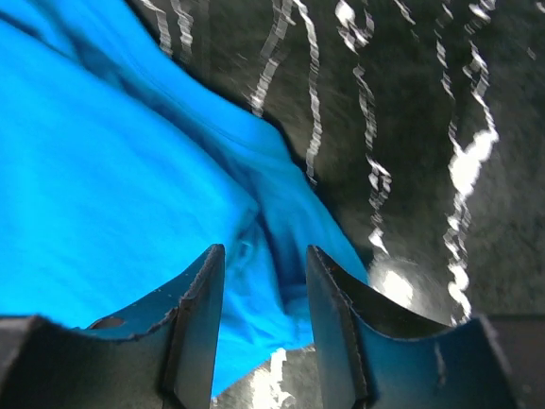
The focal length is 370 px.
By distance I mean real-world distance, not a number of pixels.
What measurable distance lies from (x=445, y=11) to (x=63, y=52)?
18.2 centimetres

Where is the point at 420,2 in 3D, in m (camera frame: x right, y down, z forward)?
(0.060, -0.082, 0.150)

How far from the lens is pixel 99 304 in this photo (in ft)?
0.647

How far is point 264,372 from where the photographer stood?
0.226 metres

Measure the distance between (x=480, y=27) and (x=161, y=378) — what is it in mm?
165

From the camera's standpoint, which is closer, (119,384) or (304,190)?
(119,384)

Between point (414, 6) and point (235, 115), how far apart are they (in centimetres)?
8.9

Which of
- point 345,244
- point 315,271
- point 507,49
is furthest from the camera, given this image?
point 345,244

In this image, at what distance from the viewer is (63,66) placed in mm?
184

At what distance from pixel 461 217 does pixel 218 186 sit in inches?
4.37

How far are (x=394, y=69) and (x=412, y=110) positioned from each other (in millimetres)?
19

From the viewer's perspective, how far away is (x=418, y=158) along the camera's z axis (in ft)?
0.546

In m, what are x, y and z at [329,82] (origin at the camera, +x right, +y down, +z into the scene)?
(0.026, -0.056, 0.170)

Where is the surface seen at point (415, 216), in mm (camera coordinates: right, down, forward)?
(67, 6, 174)

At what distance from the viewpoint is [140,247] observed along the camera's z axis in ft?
0.615

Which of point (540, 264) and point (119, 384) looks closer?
point (119, 384)

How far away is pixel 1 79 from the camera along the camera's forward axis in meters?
0.188

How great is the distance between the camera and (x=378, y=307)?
3.35 inches

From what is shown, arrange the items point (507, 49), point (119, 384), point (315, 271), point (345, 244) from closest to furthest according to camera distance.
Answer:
point (119, 384) → point (315, 271) → point (507, 49) → point (345, 244)

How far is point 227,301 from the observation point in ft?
0.634

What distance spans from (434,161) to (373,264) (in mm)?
58

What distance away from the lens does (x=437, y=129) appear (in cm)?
16.1

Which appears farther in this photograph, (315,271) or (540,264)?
(540,264)
